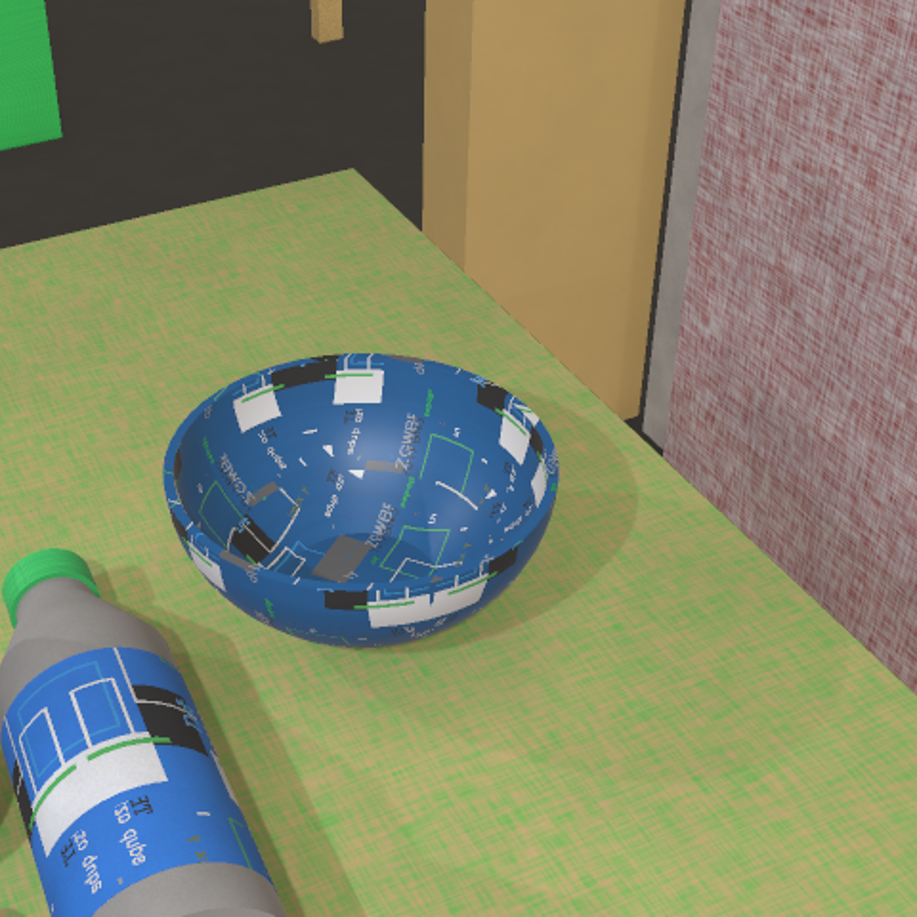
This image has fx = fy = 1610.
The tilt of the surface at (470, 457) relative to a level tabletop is 59°.
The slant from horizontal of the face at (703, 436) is 90°.
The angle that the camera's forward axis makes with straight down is 53°.
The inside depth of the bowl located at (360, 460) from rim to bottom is 54 millimetres.
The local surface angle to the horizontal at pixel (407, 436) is 59°.
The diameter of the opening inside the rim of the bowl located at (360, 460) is 125 millimetres.
